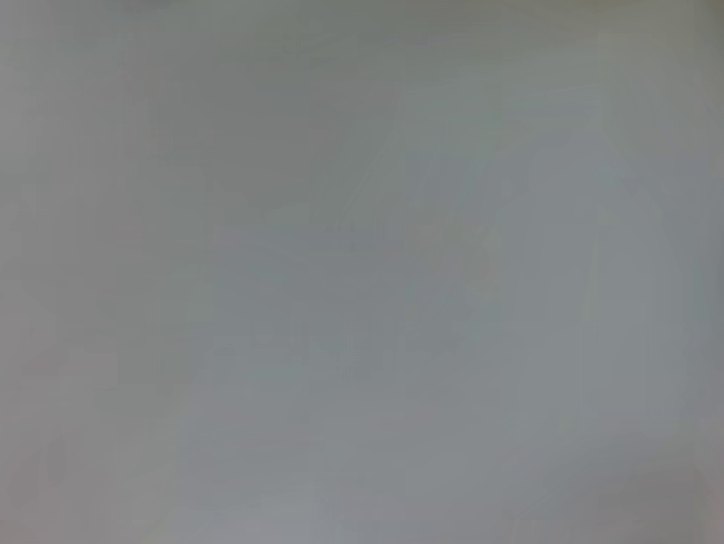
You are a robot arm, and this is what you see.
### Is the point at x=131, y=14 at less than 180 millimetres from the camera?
no

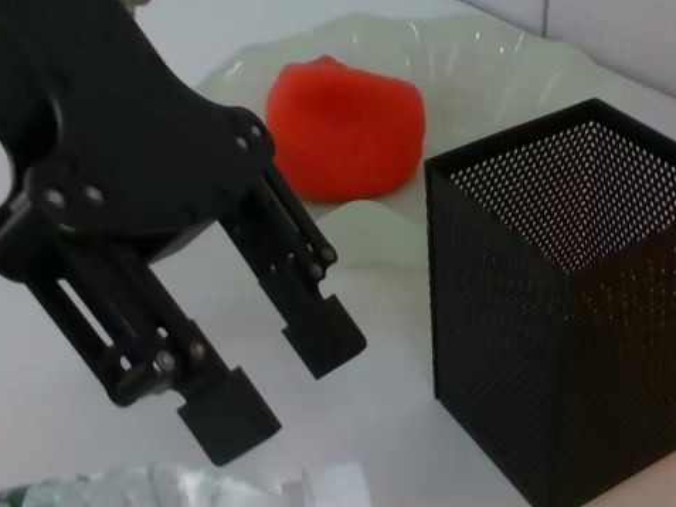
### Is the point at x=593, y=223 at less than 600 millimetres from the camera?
yes

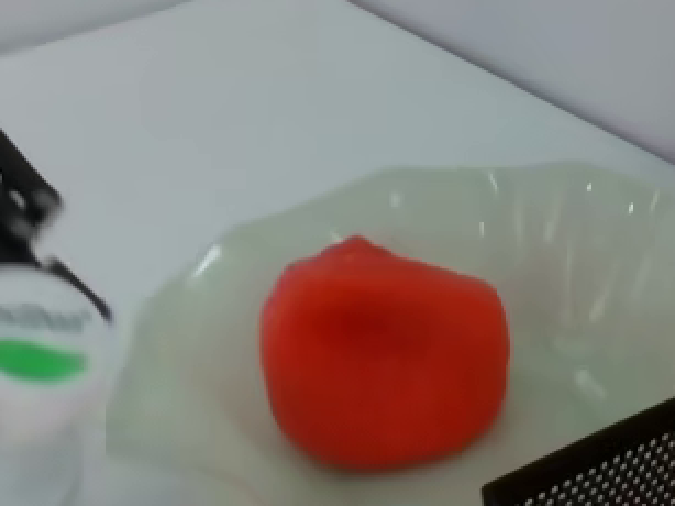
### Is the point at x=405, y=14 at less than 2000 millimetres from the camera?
yes

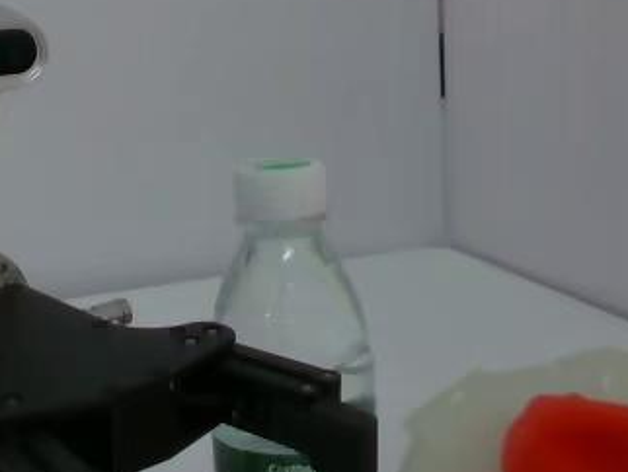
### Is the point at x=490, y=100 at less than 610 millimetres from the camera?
no

